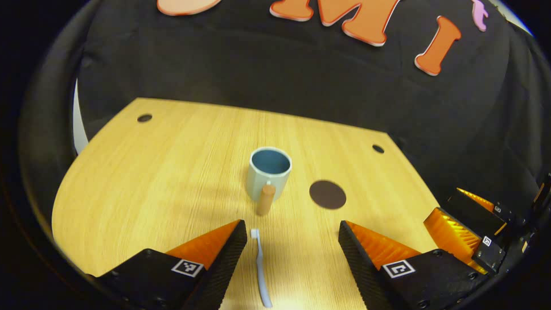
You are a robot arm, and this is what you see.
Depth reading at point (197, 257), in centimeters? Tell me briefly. The depth is 8.7 centimetres.
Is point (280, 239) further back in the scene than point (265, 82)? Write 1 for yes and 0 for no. 0
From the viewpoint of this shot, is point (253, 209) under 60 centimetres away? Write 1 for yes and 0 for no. 1
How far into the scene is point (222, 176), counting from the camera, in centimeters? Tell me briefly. Point (222, 176) sits about 34.8 centimetres away.
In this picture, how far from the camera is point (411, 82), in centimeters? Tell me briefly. It's about 42.9 centimetres away.
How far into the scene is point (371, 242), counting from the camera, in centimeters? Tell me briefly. The depth is 9.9 centimetres.
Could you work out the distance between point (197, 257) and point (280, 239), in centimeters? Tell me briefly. Around 20.5 centimetres.
